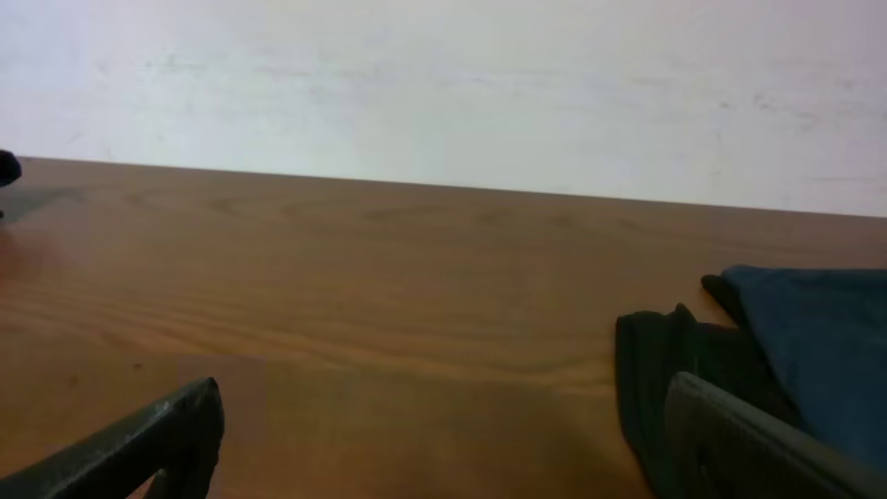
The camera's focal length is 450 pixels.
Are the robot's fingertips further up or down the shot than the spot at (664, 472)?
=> up
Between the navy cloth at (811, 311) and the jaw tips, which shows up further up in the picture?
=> the navy cloth at (811, 311)
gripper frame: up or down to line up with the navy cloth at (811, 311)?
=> down
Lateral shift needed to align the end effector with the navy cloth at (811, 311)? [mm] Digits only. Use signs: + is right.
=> 290
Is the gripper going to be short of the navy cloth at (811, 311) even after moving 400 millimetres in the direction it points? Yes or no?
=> no
